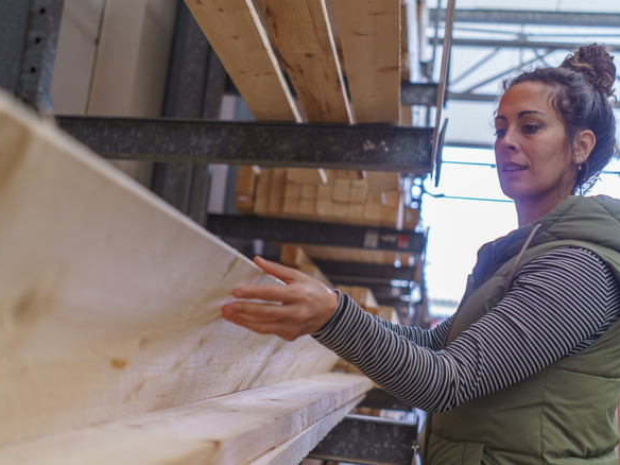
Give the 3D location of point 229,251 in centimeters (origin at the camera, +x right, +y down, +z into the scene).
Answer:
(-12, 3, 95)

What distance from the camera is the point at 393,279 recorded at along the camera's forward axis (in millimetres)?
6357

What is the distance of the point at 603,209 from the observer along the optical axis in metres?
1.55

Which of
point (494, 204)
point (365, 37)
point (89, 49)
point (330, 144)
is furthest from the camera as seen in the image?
point (494, 204)

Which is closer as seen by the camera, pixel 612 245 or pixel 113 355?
pixel 113 355

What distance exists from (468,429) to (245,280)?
783 mm

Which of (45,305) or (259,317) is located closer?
(45,305)

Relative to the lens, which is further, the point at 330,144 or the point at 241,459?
the point at 330,144

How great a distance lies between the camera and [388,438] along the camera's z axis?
2769mm

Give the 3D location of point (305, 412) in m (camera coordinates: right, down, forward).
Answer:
(-0.01, 0.42, 1.52)

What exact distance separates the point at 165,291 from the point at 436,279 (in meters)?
16.6

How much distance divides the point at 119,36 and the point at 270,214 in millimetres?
1618

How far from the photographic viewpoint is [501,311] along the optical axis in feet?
4.55

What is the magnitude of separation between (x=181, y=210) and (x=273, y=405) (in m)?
3.50

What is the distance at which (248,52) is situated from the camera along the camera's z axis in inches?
91.9

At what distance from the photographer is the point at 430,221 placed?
728 cm

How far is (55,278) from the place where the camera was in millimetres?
685

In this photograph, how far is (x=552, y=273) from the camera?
55.7 inches

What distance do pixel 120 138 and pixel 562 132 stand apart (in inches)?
71.7

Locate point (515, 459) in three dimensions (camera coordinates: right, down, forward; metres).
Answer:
(0.46, 0.51, 1.46)

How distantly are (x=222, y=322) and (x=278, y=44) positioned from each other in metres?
1.42

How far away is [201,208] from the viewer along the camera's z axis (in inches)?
189

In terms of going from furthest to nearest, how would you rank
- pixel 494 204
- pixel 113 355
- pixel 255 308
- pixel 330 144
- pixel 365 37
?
pixel 494 204 > pixel 330 144 > pixel 365 37 > pixel 255 308 > pixel 113 355
